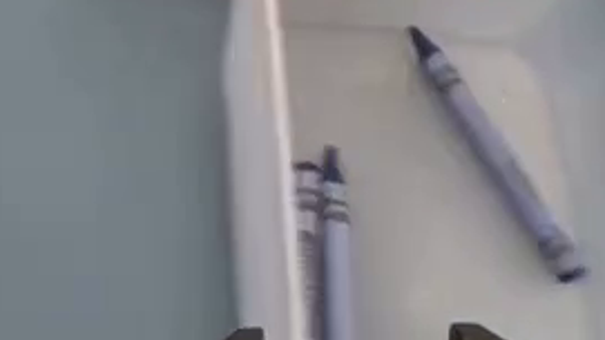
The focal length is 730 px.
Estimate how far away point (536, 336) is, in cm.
21.7
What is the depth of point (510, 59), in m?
0.238
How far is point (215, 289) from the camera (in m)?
0.193
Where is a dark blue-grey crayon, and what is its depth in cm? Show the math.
Position in the image: (474, 124)
Endpoints: (409, 27), (576, 279)
Size in the image = √((576 - 409)² + (279 - 27)²) = 302 px
Actual size ≈ 9.2 cm
Depth = focal length × actual size / size in the image = 730 × 9.2 / 302 = 22.2 cm
